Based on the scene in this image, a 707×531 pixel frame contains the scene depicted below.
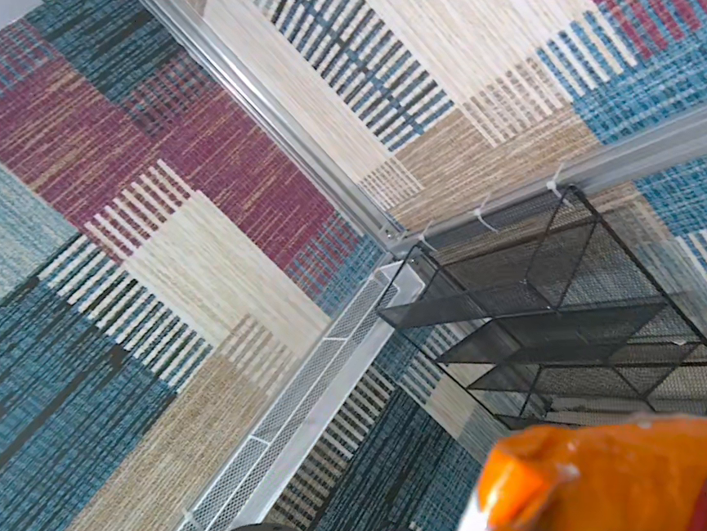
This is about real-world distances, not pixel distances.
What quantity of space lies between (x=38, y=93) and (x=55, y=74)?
1.26 inches

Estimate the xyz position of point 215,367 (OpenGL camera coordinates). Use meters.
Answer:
(-0.182, -0.132, -0.790)

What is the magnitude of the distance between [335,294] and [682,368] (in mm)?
507

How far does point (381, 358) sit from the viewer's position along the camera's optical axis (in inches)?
35.10

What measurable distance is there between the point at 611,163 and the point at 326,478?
581mm

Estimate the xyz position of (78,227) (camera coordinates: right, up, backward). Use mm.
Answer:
(-334, 43, -750)

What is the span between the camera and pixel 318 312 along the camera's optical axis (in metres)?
0.86

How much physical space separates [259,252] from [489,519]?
2.565ft

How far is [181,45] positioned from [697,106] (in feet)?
2.26

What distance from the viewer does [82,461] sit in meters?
0.71

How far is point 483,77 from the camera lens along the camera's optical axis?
1.878 feet

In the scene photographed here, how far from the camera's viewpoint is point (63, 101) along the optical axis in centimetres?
76.8

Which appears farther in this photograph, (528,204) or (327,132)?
(327,132)

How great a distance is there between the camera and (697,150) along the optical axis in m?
0.42

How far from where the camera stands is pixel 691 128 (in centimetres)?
41.5

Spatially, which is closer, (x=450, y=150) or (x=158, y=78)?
(x=450, y=150)

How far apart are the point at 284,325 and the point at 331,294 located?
0.09m

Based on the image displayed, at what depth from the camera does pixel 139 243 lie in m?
0.78

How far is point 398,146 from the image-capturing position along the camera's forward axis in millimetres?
743

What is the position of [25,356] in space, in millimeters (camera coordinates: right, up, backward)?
(-373, -100, -707)

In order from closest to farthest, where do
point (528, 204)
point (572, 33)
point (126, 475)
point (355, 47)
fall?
1. point (572, 33)
2. point (528, 204)
3. point (355, 47)
4. point (126, 475)

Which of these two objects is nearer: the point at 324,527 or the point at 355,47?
the point at 355,47

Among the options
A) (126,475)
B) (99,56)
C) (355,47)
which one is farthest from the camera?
(99,56)
